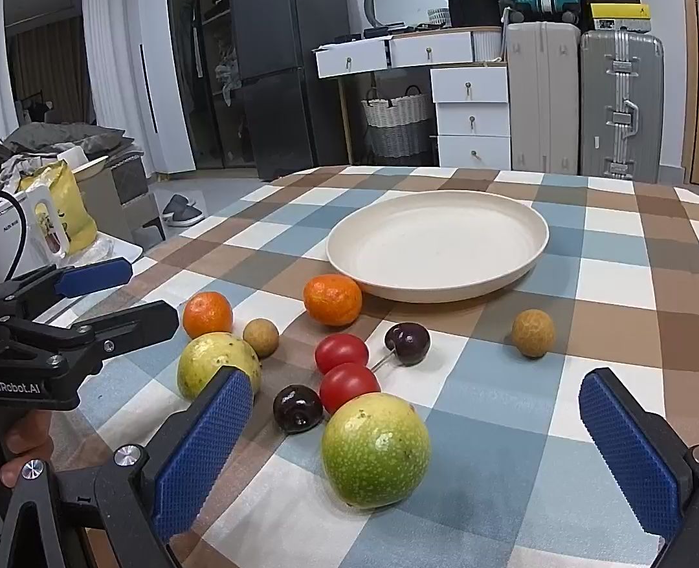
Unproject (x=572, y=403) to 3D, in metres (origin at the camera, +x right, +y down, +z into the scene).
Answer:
(0.144, 0.082, 0.225)

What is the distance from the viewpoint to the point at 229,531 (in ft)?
0.643

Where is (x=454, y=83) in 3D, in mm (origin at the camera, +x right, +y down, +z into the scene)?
(520, -1050, 1828)

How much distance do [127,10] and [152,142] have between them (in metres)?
1.555

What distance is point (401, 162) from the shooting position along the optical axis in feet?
7.583

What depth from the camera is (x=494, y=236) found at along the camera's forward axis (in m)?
0.429

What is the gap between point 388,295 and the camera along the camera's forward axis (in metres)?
0.339

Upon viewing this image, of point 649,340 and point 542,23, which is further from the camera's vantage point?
point 542,23

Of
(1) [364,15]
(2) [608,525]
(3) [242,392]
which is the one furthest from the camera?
(1) [364,15]

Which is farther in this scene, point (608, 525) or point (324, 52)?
point (324, 52)

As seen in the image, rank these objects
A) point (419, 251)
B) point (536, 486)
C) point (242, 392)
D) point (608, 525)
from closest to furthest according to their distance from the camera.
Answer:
point (242, 392) < point (608, 525) < point (536, 486) < point (419, 251)

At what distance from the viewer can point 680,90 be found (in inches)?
59.65

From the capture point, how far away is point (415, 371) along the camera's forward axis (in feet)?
0.944

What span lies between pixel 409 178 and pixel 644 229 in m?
0.405

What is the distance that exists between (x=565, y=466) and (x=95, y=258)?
1.033 meters

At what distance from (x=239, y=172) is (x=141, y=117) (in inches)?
63.44

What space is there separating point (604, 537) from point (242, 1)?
3.069 meters

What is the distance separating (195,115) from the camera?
325.6cm

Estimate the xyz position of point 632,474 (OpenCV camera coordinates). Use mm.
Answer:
(62, 46, 66)

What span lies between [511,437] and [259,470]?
6.35 inches

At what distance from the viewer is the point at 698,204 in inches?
16.27

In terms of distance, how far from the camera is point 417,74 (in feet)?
7.298

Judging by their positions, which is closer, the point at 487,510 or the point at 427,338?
the point at 487,510
